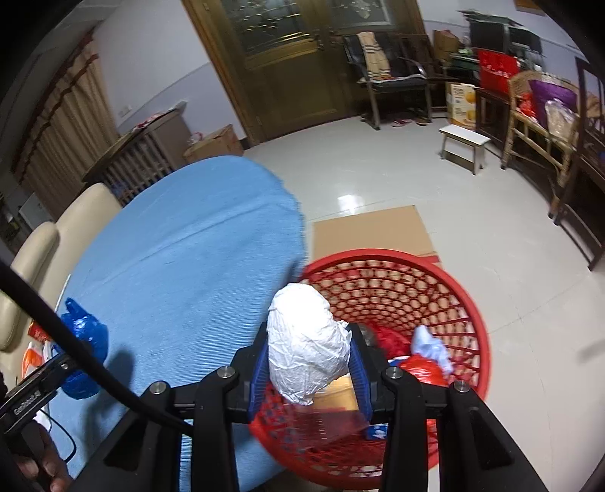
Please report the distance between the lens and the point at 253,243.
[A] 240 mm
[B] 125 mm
[A] 240 mm
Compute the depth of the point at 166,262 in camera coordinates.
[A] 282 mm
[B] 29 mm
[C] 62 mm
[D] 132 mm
[A] 282 mm
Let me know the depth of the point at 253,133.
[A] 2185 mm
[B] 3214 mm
[A] 2185 mm
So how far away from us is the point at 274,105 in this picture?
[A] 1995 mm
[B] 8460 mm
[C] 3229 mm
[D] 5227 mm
[A] 1995 mm
